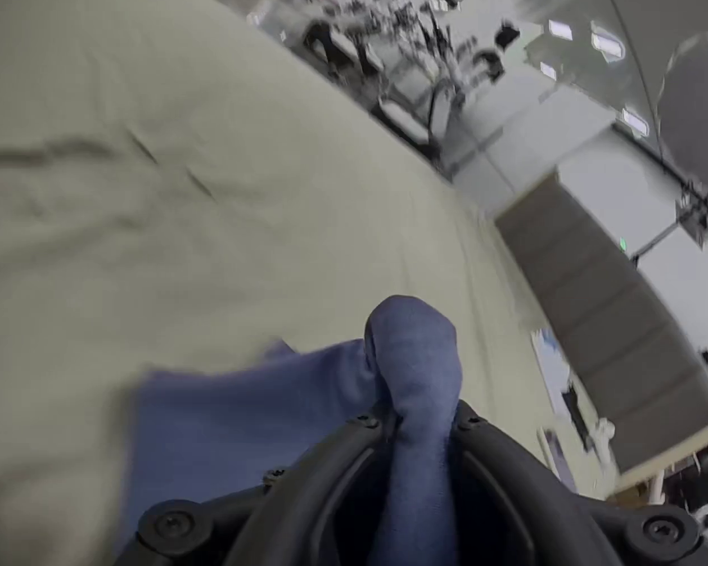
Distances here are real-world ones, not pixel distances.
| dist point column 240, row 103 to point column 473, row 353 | 0.526 m. |
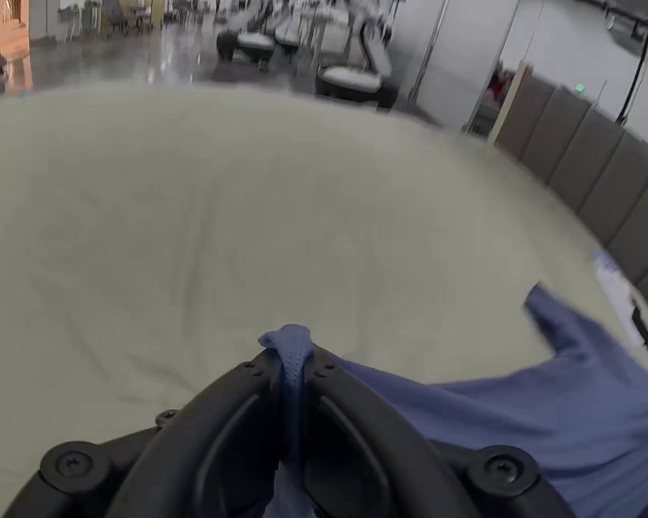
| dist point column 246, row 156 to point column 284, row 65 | 3.817 m. |
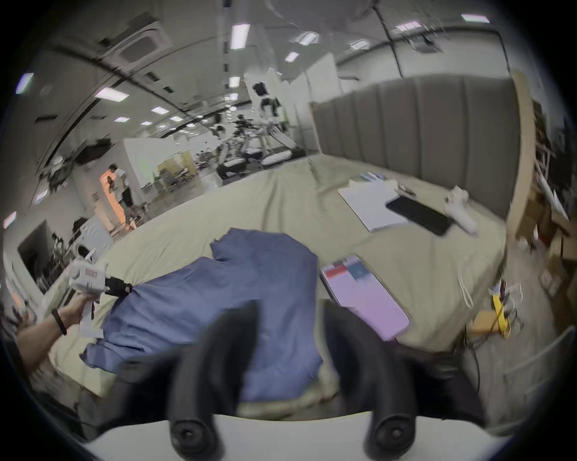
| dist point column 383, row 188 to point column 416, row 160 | 0.168 m. |
